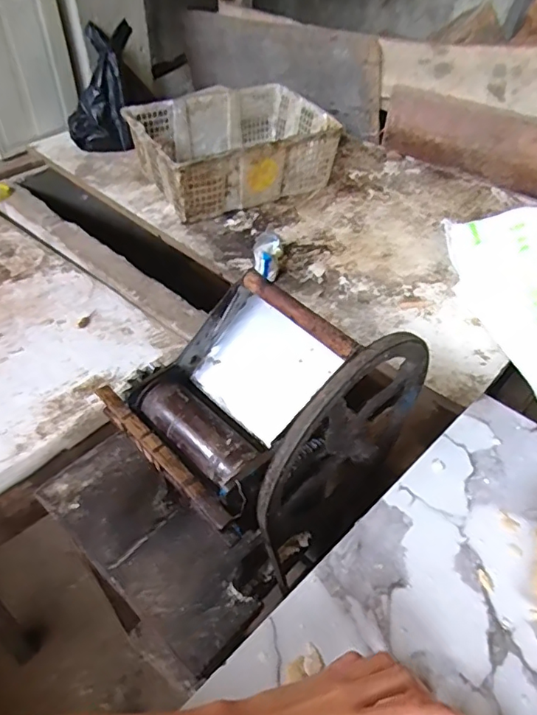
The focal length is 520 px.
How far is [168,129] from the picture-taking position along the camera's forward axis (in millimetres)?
1395

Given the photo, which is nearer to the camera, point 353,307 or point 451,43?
point 353,307

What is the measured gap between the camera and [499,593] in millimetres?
445

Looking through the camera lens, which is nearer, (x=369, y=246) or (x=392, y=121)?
(x=369, y=246)

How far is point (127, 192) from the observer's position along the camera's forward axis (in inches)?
53.21

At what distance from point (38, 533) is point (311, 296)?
0.871m

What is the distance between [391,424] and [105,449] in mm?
446

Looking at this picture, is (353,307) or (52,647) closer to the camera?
(353,307)

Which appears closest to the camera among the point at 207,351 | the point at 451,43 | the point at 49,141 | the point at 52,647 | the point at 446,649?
the point at 446,649

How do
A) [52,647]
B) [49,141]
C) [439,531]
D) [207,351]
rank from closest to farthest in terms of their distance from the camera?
[439,531]
[207,351]
[52,647]
[49,141]

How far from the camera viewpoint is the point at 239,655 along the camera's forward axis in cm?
41.0

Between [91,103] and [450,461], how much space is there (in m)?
1.365

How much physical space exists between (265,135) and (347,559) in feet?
4.503

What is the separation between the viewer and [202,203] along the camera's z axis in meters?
1.239

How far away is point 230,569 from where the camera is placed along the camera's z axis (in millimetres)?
678

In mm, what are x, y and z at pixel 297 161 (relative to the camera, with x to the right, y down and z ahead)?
(73, -494, 1302)

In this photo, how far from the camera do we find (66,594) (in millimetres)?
1229

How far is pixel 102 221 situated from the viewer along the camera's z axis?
1.712 metres

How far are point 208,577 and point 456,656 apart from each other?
0.355 meters

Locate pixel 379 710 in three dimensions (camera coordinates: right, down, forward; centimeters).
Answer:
(7.1, 22.5, 32.9)

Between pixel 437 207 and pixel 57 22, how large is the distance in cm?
113.8

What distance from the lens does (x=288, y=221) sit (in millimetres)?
1275

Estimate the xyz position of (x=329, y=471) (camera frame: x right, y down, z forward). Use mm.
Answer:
(66, 124, 563)
